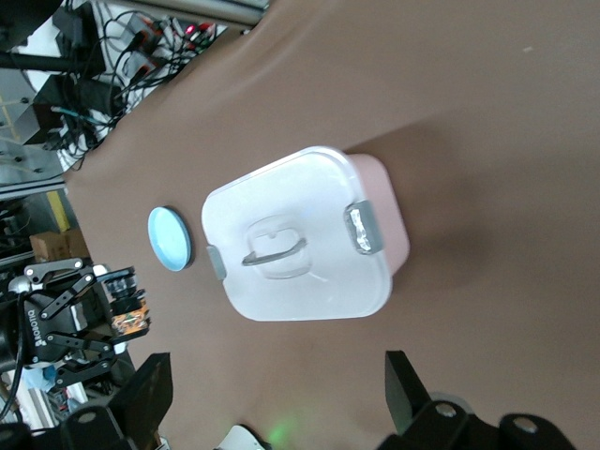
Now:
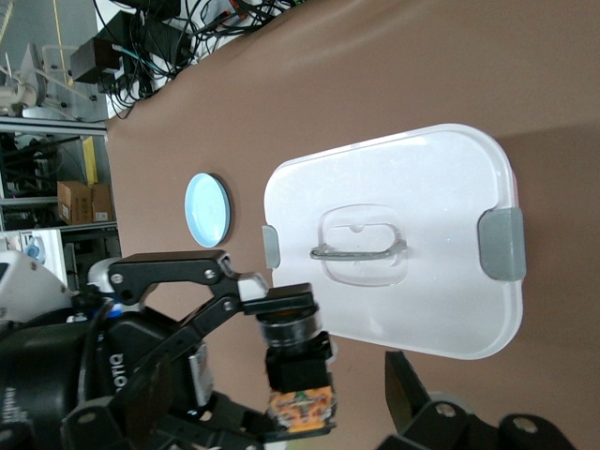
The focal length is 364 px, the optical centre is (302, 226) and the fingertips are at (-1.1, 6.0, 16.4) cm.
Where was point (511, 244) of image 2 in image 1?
[367, 227]
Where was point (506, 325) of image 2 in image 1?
[380, 285]
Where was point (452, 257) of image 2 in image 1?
[336, 244]
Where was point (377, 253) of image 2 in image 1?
[288, 251]
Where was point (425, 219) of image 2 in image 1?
[313, 219]
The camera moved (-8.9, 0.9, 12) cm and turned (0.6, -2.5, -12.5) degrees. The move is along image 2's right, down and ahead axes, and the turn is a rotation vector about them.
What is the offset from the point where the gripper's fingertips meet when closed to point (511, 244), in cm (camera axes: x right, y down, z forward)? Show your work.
Same point in image 1: (367, 227)
Lens distortion: small
With the camera's turn undone = (367, 227) rotated by (-0.6, 2.5, 12.5) degrees = (381, 247)
Shift in x = 381 - 511 = -130 px
Pixels from centre = 381 - 302 = 79 px
Depth = (focal length * move right - pixels from centre * move ahead) / shift = (364 * (-8.9) - 79 * 12) / (-130) = (-3239.6 - 948) / (-130) = -4187.6 / (-130) = 32.2 cm
Right of the camera ~ 18.7 cm
Down from the camera ~ 1.6 cm
From the fingertips = (right, down, depth) - fingertips = (18.7, 1.6, 32.2) - (-1.1, 6.0, 16.4) = (19.8, -4.4, 15.8) cm
Is that point where the fingertips would close? no
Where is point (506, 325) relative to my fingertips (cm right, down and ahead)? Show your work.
Same point in image 1: (380, 285)
Lens distortion: small
With the camera's turn undone = (380, 285) rotated by (-0.6, 2.5, 12.5) degrees = (382, 307)
Shift in x = 382 - 506 = -124 px
Pixels from centre = 382 - 302 = 80 px
Depth = (focal length * move right - pixels from centre * move ahead) / shift = (364 * (-8.9) - 80 * 12) / (-124) = (-3239.6 - 960) / (-124) = -4199.6 / (-124) = 33.9 cm
Right of the camera ~ 19.3 cm
Down from the camera ~ 9.4 cm
From the fingertips = (right, down, depth) - fingertips = (19.3, 9.4, 33.9) - (-1.1, 6.0, 16.4) = (20.4, 3.4, 17.5) cm
Is that point where the fingertips would close? no
